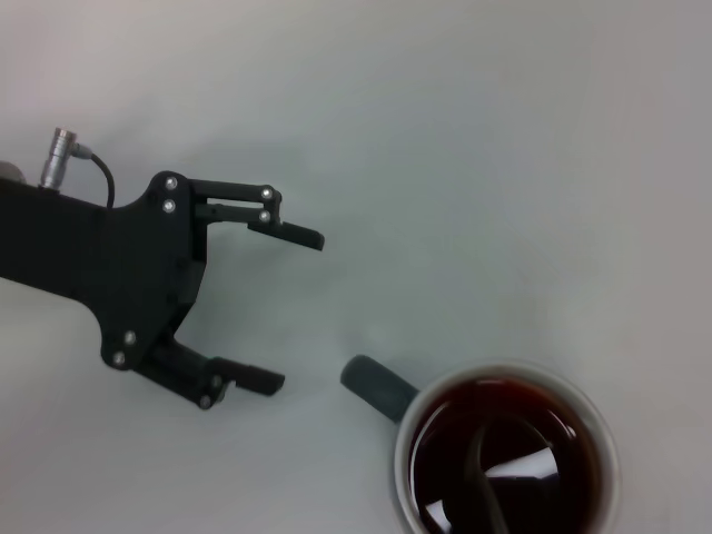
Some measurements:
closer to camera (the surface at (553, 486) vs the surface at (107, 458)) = the surface at (553, 486)
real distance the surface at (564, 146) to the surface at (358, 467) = 0.201m
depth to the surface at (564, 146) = 0.367m
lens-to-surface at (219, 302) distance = 0.362m
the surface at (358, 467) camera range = 0.327m
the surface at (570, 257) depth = 0.347m
